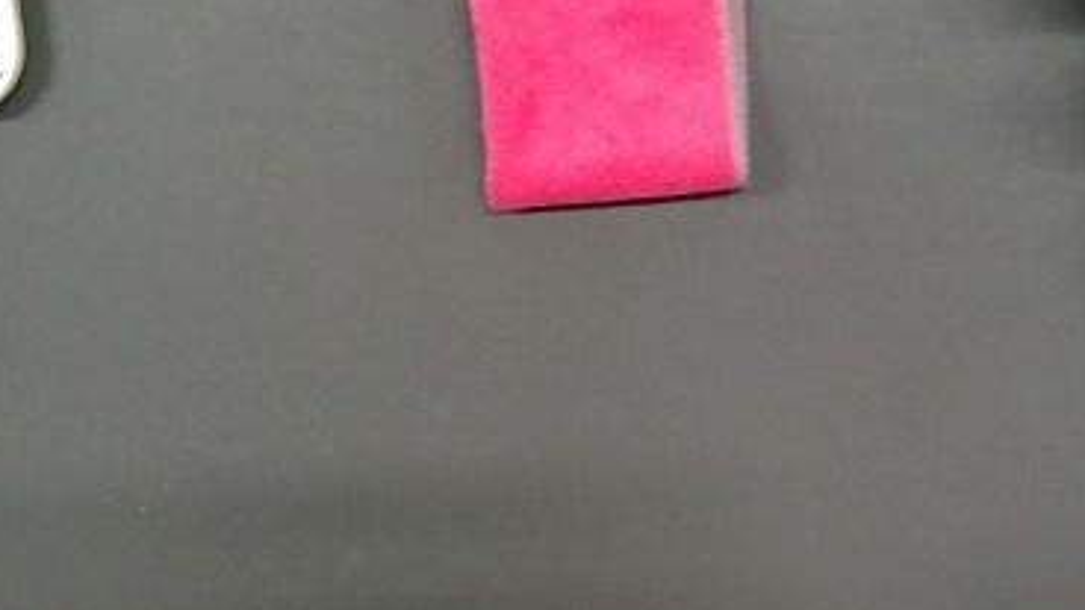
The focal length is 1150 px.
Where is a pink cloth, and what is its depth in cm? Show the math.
Location: (611, 33)
Edges: (478, 77), (740, 56)
Span in the image = sqrt((740 - 478)**2 + (77 - 56)**2) = 263 px
Real span ~ 12.1 cm
Distance = focal length * real span / span in the image = 1150 * 12.1 / 263 = 52.9 cm
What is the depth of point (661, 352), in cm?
56.1
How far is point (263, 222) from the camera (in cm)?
55.8
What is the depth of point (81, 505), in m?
0.59
